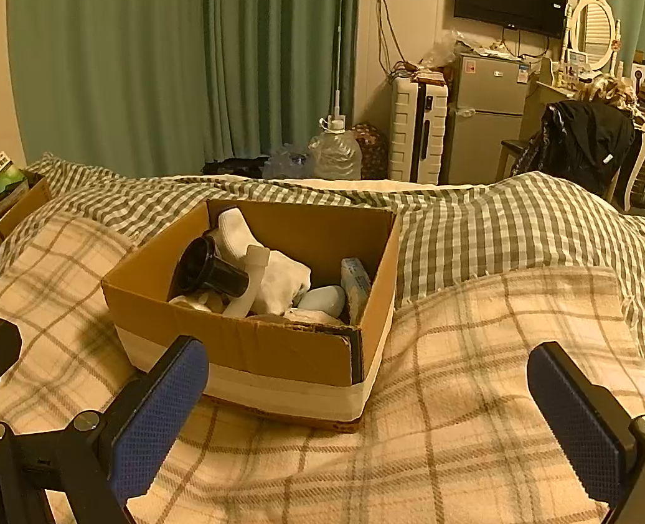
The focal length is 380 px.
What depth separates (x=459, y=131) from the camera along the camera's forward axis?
1.84 m

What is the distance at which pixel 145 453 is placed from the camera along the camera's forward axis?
74 mm

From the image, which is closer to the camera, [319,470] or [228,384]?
[319,470]

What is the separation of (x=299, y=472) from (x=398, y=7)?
2307 mm

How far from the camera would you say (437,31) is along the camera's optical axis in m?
1.88

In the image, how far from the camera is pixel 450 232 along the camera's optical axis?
42.3 cm

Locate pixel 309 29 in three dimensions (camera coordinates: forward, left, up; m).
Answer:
(2.002, 0.112, 1.383)

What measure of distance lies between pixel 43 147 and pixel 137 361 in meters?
0.97

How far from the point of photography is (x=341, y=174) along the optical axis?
177.1cm

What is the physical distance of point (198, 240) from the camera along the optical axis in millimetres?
360

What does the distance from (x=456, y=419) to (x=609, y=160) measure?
1336 millimetres

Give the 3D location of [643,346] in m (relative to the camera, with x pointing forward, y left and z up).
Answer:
(0.306, -0.347, -0.104)

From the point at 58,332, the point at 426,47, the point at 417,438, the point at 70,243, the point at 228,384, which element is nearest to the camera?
the point at 417,438

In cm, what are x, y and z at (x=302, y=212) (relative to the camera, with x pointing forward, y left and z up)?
(39.5, 2.1, 5.1)

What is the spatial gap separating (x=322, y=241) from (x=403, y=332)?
12.5 centimetres

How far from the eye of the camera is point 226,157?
7.907 ft

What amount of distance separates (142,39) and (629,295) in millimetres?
1798

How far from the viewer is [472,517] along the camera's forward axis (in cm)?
15.7

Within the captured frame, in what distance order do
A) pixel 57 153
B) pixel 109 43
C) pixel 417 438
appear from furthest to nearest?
pixel 109 43
pixel 57 153
pixel 417 438

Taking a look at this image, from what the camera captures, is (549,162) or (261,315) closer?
(261,315)

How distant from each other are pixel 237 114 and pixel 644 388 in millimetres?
2453

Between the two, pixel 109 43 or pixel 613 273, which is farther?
pixel 109 43

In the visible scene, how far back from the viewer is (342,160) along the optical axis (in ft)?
5.70
